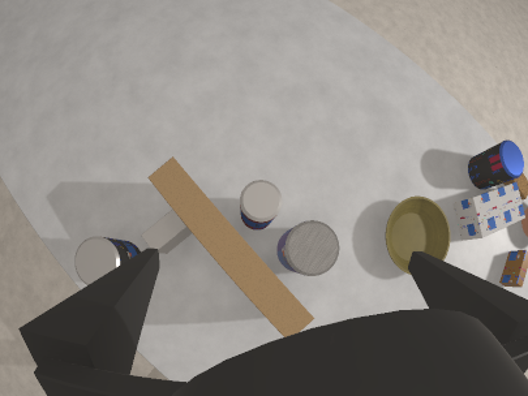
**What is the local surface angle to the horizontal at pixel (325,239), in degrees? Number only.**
1

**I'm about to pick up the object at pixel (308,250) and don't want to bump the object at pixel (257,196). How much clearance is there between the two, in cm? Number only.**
3

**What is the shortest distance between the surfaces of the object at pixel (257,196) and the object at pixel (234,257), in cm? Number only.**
2

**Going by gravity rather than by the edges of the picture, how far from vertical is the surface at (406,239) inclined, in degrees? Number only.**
90

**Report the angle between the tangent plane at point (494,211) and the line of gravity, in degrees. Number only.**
90

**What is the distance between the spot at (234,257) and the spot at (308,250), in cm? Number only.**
10

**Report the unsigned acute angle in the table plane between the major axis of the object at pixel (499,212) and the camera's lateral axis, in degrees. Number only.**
13

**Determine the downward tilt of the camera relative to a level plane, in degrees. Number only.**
79

